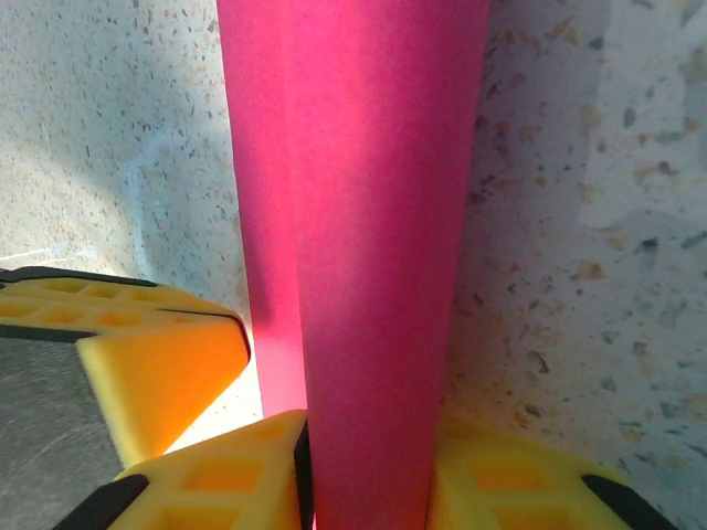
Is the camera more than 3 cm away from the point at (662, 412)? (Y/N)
Y

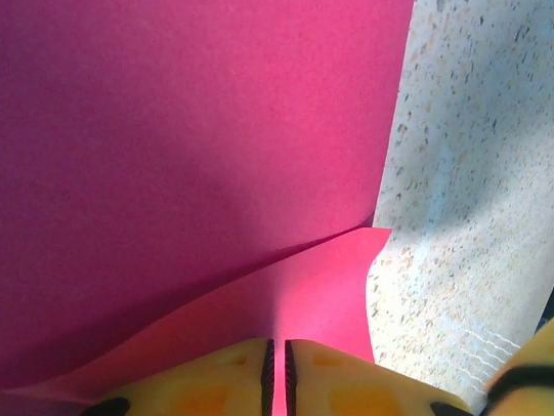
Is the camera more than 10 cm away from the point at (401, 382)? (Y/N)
N

